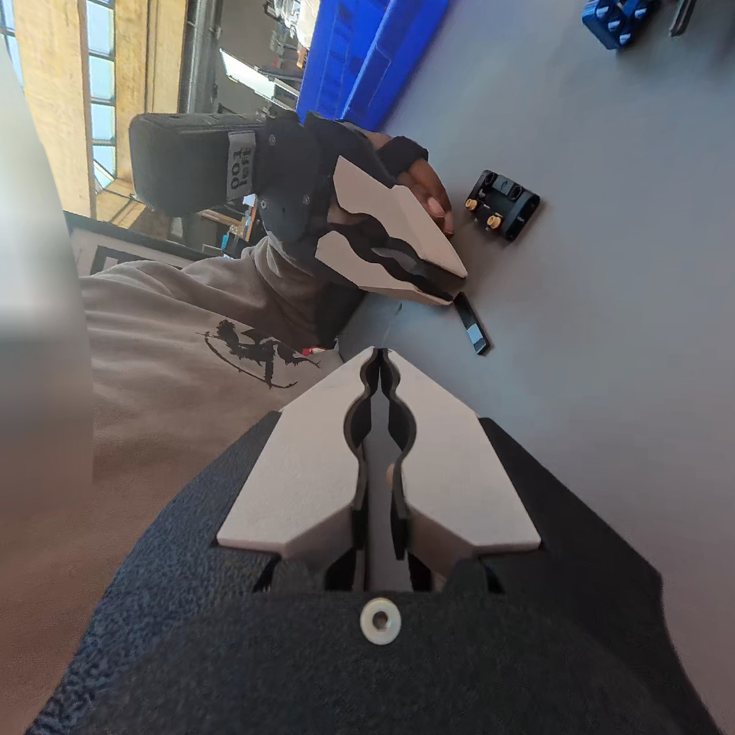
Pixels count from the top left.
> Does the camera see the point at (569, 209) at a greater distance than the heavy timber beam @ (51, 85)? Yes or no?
no
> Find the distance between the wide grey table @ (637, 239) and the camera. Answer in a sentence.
The wide grey table @ (637, 239) sits about 0.120 meters away.
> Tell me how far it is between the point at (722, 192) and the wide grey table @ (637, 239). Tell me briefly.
0.023 meters
